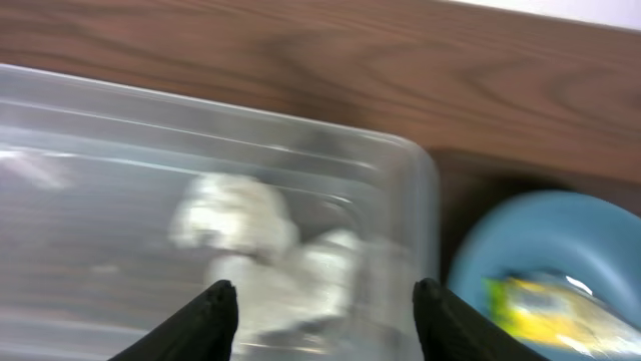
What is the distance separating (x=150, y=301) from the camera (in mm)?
223

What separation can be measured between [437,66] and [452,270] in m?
0.199

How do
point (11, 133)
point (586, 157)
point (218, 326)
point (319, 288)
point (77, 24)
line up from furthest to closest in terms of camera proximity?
point (586, 157) > point (77, 24) > point (11, 133) > point (319, 288) > point (218, 326)

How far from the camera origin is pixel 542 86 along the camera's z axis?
1.103 feet

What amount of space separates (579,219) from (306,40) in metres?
0.284

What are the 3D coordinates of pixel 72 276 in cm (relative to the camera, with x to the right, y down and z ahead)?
(-17.2, 6.5, 22.1)

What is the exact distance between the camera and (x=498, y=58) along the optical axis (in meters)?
0.342

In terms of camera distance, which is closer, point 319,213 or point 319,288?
point 319,288

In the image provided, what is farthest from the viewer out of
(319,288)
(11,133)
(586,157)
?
(586,157)

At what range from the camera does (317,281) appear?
0.733 feet

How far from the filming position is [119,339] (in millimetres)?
214

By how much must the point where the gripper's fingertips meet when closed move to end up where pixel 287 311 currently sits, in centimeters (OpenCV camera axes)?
(-2.1, 4.9, 11.1)

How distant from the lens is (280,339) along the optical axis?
224mm

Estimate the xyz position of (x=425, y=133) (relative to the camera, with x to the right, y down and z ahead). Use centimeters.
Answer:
(9.4, -4.3, 29.9)

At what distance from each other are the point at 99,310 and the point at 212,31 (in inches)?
9.83

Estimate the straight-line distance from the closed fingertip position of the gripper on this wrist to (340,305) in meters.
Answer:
0.147

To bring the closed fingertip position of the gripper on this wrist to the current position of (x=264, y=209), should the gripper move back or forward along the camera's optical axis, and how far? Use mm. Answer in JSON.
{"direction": "forward", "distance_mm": 141}

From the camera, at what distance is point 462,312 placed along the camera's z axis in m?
0.071

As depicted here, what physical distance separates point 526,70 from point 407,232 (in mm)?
229

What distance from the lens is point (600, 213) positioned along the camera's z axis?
0.832 ft

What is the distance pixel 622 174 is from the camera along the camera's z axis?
0.312 m

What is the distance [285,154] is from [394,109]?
0.369 ft

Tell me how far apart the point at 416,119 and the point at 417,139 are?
2.1 centimetres

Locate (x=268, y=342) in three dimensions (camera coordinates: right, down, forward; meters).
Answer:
(-0.037, 0.111, 0.223)

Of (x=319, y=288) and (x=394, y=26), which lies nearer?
(x=319, y=288)

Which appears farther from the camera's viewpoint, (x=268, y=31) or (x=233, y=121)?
(x=268, y=31)

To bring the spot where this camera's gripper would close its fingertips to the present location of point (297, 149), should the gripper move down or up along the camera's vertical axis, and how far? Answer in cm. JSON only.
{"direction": "up", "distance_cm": 5.9}
